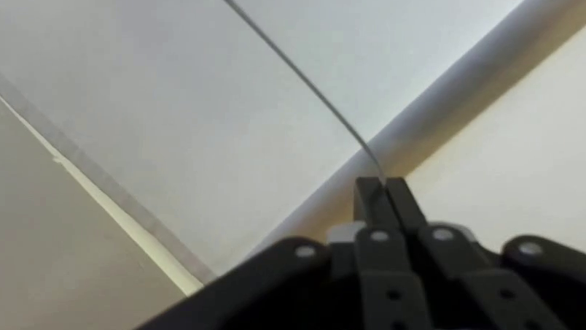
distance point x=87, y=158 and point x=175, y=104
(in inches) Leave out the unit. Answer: 2.1
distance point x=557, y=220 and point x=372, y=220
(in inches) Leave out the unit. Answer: 4.2
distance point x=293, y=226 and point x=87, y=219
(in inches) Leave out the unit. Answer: 4.4
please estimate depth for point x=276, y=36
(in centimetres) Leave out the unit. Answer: 21.4
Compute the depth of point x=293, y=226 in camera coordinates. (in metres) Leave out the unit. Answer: 0.229
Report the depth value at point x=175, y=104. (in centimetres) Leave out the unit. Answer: 23.3
